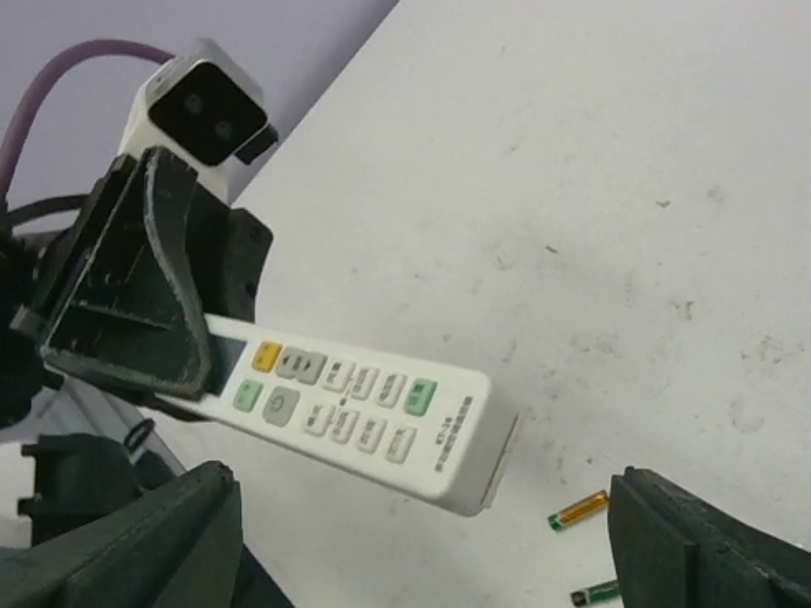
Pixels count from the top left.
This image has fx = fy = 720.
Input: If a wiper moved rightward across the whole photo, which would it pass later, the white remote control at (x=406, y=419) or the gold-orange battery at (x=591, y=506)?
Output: the gold-orange battery
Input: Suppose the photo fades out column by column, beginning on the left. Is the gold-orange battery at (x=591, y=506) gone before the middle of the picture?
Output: no
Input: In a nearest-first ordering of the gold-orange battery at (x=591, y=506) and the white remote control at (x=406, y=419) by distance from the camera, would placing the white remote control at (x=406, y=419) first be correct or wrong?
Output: correct
